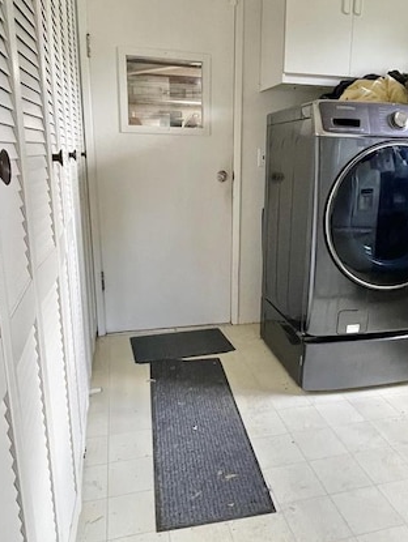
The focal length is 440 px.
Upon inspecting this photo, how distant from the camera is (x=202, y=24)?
8.14 feet

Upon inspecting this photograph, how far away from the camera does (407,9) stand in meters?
2.16

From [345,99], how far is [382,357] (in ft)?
4.03

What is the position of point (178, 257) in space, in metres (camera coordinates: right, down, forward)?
(-0.14, -0.08, 2.75)

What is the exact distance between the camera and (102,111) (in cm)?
249

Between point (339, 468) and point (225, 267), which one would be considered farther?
point (225, 267)

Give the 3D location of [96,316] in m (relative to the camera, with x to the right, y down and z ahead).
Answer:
(-0.62, 0.27, 2.69)

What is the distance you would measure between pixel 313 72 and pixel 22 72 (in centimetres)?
163

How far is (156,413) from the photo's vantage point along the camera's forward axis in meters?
2.00

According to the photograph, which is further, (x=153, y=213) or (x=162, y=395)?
(x=153, y=213)

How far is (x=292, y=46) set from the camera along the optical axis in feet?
6.98

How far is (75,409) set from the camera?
4.88ft

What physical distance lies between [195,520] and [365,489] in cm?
60

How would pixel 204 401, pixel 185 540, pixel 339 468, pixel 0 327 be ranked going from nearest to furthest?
pixel 0 327 → pixel 185 540 → pixel 339 468 → pixel 204 401

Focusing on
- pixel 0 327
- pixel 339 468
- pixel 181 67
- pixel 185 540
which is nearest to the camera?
pixel 0 327

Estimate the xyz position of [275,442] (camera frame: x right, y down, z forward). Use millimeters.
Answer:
(302, 703, 1767)

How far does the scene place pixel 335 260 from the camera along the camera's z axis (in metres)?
1.90

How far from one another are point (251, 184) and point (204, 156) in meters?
0.34

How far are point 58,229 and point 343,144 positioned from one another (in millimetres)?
1175

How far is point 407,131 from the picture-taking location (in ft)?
5.93

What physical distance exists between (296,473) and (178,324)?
143cm

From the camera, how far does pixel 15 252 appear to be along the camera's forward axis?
2.72 feet

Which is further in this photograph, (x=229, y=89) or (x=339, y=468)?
(x=229, y=89)
